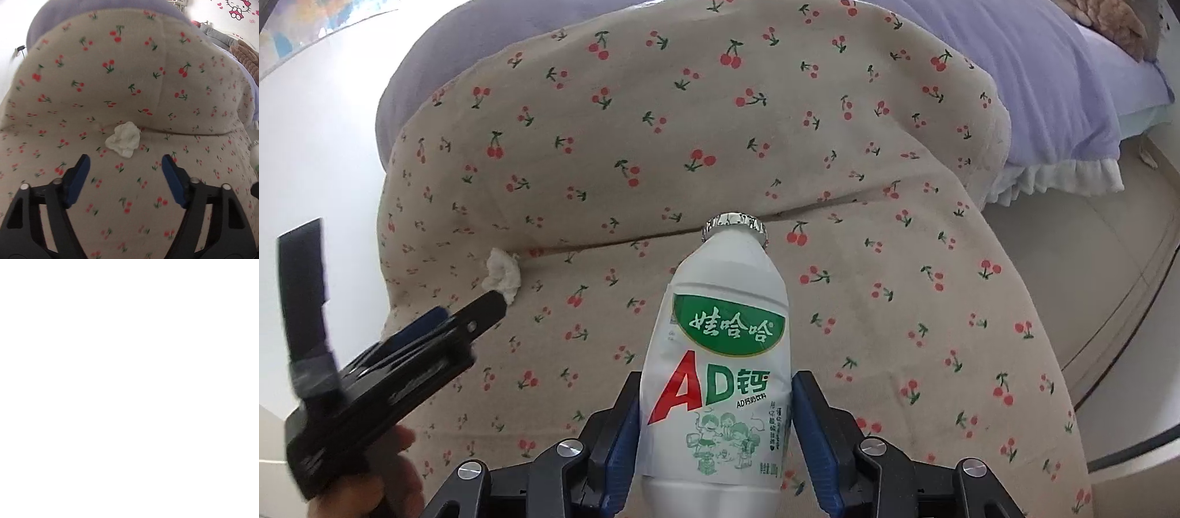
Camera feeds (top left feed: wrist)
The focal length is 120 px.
whether the crumpled white tissue at (124, 139) is farther from the viewer than the cherry-print cushion at (111, 83)
yep

Which of these two is further from the camera: the surface at (123, 183), the surface at (223, 133)?
the surface at (223, 133)

Which has the lower depth value, the surface at (102, 139) or the surface at (176, 185)?
the surface at (176, 185)

